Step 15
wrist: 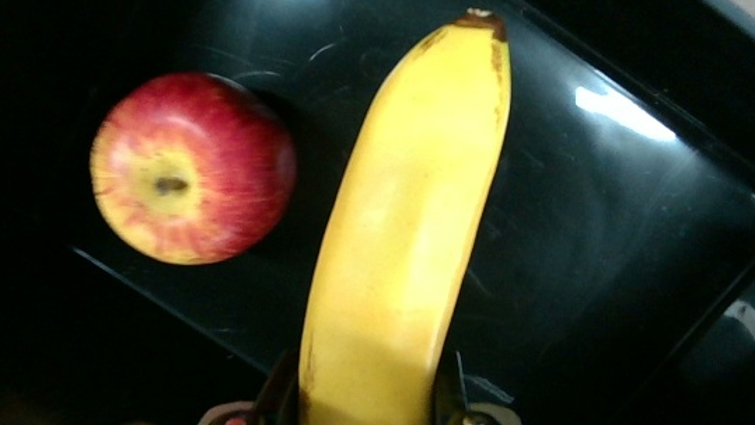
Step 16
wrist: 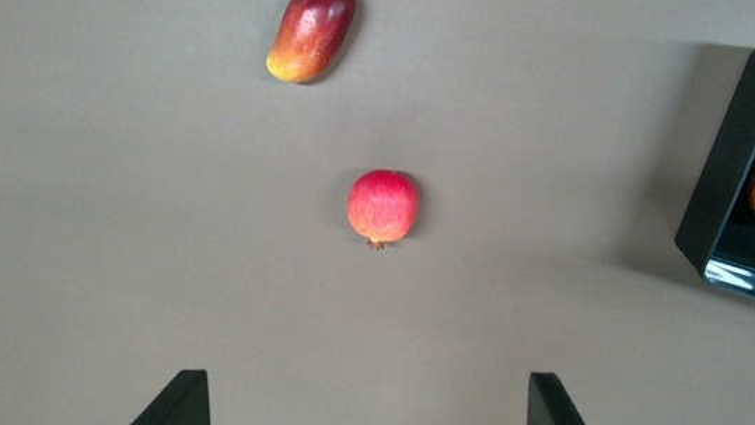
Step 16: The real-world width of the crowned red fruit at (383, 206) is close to 7.8 cm.
